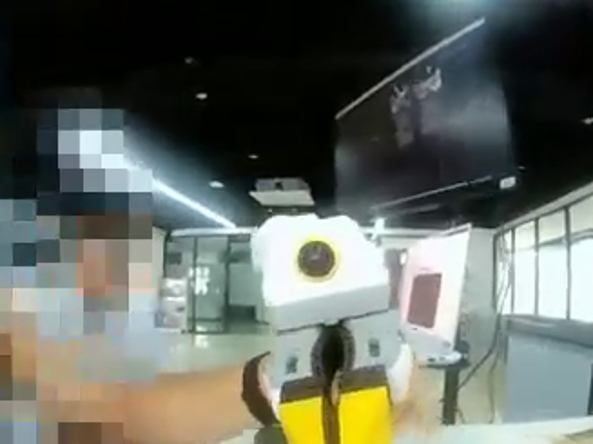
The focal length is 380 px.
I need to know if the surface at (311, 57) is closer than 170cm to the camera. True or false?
False.
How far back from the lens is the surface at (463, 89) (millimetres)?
Approximately 651mm.
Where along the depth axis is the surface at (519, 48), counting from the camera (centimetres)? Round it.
Approximately 211cm.
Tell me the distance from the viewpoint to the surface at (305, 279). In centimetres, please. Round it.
Approximately 23cm.
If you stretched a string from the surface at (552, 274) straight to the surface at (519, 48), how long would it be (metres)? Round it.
Approximately 3.69m.
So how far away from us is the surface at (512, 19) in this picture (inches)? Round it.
Approximately 74in.
